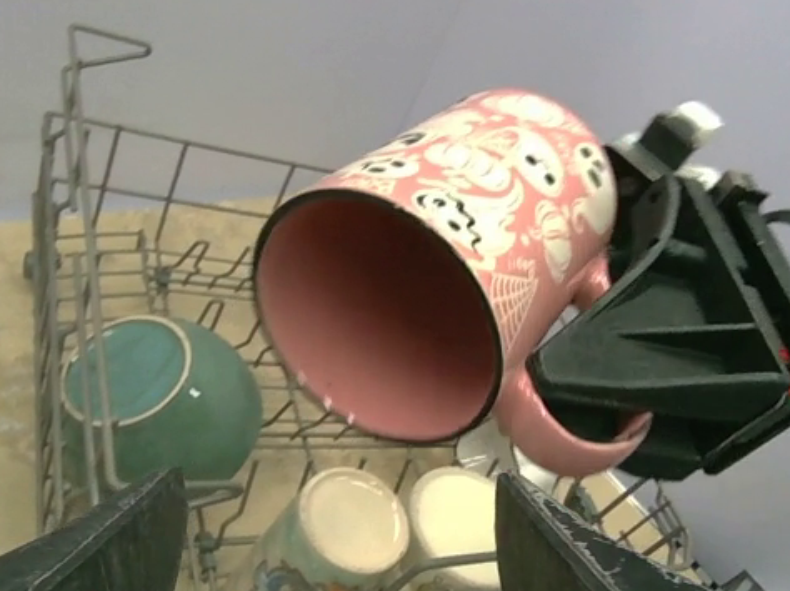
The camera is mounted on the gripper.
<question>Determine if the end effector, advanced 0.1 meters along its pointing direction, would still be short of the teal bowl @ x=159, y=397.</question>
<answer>yes</answer>
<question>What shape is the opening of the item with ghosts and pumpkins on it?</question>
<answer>Round, like a circle</answer>
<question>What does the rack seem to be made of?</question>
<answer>The rack seems to be made of metal wire.</answer>
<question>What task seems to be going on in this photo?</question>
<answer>A robot gripper seems to be putting a pink mug into a dish rack or taking it out.</answer>
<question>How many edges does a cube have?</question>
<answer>A cube has twelve edges.</answer>
